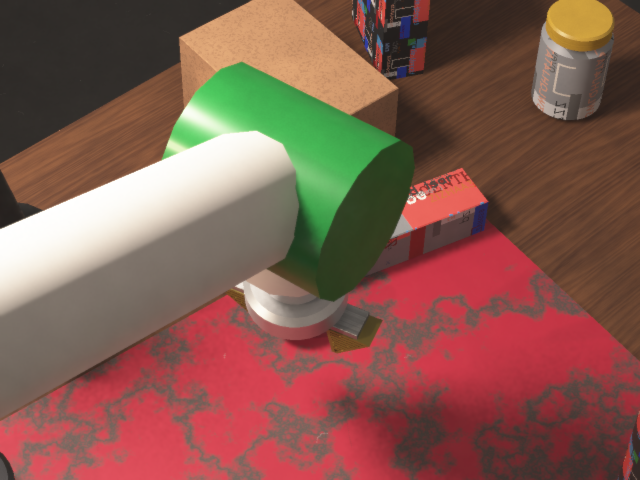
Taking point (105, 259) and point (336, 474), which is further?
point (336, 474)

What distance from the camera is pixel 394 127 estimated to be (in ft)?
4.131

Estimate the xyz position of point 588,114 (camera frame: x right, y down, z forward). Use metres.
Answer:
(0.232, -0.108, 1.318)

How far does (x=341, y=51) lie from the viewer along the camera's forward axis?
1.252 meters

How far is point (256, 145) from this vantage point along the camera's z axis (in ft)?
2.743

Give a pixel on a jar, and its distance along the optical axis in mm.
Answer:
[573, 59], 1264 mm

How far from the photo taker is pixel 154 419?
1113 mm

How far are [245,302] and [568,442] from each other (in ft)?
0.859

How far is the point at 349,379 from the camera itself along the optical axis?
1139 millimetres

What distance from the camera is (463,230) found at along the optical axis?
4.010 feet

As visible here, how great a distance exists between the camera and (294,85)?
1.225 meters

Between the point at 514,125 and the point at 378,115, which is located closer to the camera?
the point at 378,115

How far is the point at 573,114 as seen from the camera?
1.311 meters

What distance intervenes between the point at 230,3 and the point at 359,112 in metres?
1.486

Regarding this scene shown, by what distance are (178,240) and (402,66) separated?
0.625 metres

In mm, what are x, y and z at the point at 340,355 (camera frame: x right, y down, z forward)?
(15, 87, 1153)

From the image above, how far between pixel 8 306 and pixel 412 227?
0.566 metres
